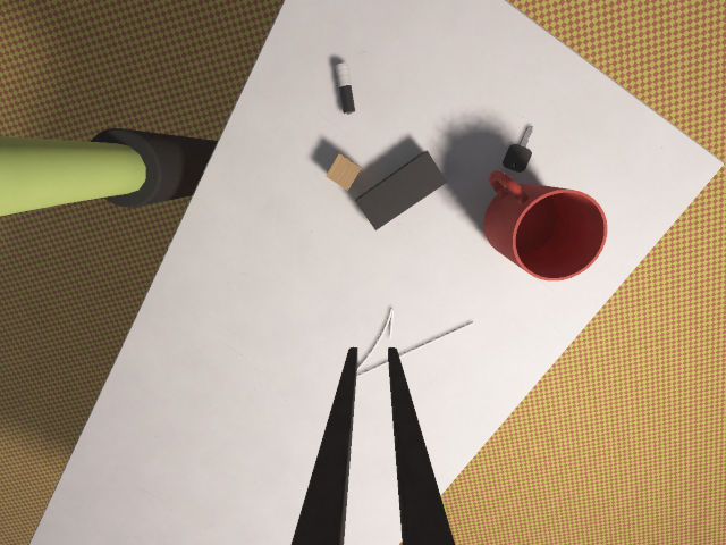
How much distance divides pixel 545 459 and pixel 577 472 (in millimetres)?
148

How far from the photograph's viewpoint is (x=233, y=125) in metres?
0.445

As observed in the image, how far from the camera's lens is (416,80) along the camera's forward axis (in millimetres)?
427

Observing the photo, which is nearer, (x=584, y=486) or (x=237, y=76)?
(x=237, y=76)

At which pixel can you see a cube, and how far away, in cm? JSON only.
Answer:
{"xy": [343, 172], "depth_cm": 42.9}

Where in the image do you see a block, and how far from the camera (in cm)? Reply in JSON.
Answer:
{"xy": [401, 190], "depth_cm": 43.5}

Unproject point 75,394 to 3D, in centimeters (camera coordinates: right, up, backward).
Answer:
(-107.3, -45.5, -141.3)

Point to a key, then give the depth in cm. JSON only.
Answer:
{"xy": [518, 153], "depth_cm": 44.4}

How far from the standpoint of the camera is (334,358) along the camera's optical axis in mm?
529

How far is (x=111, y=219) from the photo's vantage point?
1.223 metres

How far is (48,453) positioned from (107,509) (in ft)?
4.099

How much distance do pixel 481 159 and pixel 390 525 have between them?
0.574 m

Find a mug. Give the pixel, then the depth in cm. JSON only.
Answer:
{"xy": [546, 228], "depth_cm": 46.8}

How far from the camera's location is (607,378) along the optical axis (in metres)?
1.349

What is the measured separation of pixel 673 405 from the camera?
4.512 feet

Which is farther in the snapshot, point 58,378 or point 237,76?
point 58,378

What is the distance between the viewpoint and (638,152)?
44.4 cm

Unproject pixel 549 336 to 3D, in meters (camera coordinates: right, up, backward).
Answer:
(0.253, -0.087, -0.513)

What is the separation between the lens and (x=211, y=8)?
3.441 feet

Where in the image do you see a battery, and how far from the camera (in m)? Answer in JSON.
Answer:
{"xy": [345, 87], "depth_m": 0.418}

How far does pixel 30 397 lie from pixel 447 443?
1635mm
